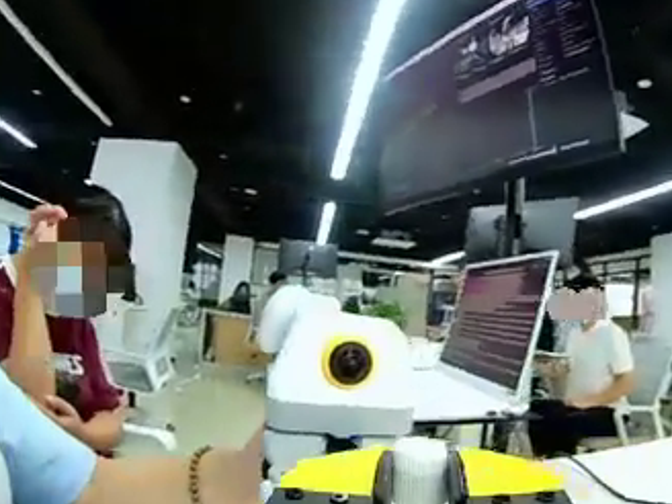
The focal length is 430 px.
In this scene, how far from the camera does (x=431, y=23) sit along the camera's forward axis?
2.51m

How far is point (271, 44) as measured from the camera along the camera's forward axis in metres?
2.88

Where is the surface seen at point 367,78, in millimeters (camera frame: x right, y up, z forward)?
(181, 1170, 2760)

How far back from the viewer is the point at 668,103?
2519 mm

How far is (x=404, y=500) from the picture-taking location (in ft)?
0.32

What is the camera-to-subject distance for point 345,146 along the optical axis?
4.02 metres

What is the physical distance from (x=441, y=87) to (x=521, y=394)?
605 millimetres

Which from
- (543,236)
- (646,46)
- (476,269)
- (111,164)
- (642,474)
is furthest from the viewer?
(111,164)

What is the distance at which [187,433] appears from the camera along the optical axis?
2.60 m

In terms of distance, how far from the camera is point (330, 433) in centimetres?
20.6

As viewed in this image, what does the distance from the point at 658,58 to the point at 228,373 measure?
5.01m

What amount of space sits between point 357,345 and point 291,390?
40mm

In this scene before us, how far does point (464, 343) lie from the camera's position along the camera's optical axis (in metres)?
0.79

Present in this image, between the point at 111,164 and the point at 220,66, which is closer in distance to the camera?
the point at 220,66

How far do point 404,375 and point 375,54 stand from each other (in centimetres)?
257.5

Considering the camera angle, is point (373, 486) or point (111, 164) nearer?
point (373, 486)

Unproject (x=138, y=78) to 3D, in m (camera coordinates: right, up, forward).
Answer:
(-1.837, 1.508, 3.376)

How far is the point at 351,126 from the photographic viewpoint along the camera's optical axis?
3.52 meters

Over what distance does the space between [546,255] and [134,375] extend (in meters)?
2.38

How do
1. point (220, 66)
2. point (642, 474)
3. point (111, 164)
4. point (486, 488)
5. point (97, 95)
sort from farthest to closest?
point (111, 164), point (97, 95), point (220, 66), point (642, 474), point (486, 488)

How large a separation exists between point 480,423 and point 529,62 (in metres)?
0.57

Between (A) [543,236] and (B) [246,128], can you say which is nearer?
(A) [543,236]

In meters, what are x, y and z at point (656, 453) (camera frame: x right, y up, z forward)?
(0.578, -0.389, 0.576)
